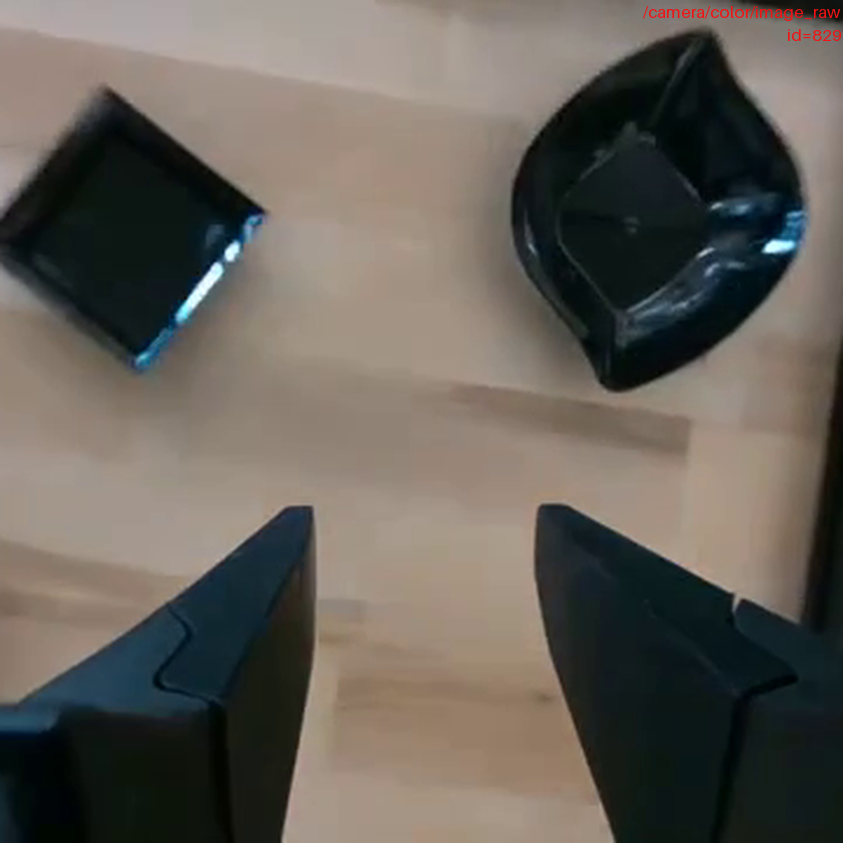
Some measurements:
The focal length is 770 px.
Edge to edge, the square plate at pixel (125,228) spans 2.4 inches.
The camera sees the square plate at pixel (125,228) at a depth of 9.1 inches.
